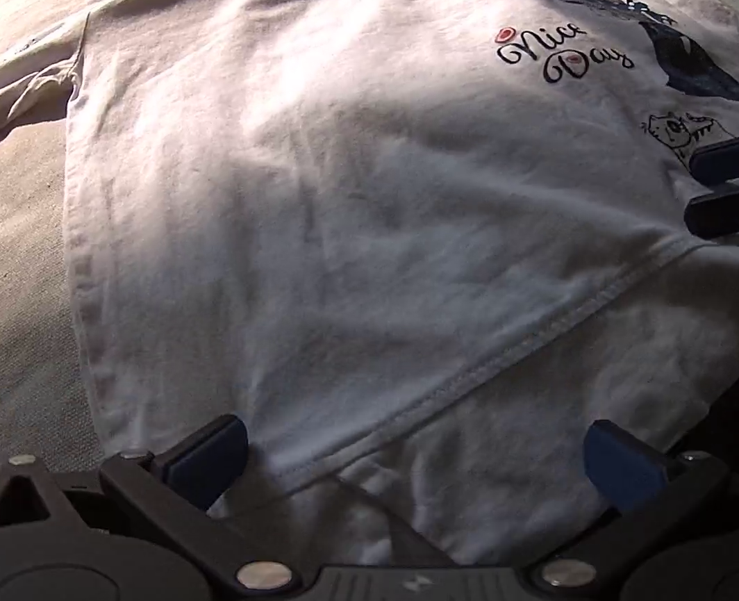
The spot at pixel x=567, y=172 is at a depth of 19 centimeters.
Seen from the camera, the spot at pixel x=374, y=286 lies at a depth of 17 centimeters.
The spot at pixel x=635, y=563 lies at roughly 6 centimeters from the camera.
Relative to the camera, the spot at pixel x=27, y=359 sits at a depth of 17 centimeters.
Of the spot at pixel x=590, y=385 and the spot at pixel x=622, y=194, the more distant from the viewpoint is the spot at pixel x=622, y=194.
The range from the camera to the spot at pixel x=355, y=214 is 19 centimeters.
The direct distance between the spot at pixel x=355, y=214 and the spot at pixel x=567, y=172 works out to 9 centimeters.
